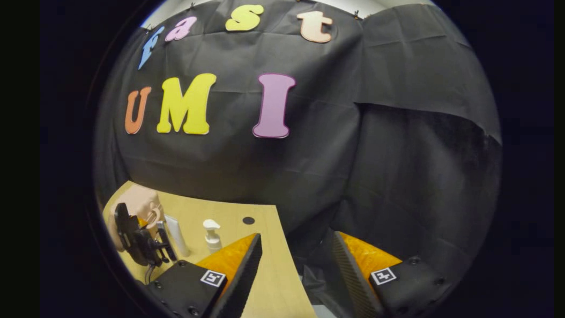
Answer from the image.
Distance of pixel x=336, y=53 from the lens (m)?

Around 0.733m

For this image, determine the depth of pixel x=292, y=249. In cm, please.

Around 102.0cm

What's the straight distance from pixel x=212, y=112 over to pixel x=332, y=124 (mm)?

Around 584mm

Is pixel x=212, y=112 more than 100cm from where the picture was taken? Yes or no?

No

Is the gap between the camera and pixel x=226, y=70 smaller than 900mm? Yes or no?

Yes

